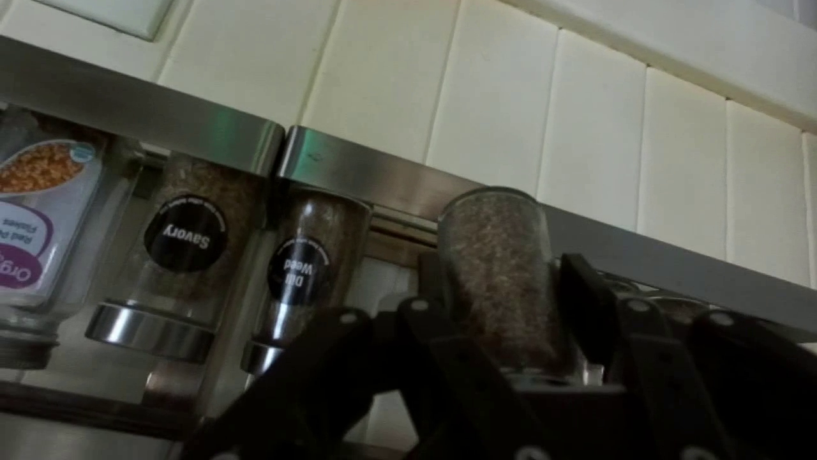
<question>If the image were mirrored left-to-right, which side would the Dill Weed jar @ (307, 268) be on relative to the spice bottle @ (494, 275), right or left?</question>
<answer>right</answer>
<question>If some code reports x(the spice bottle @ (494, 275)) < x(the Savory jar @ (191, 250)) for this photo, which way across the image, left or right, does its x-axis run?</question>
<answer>left</answer>
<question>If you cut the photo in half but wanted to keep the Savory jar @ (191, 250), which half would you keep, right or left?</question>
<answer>left</answer>
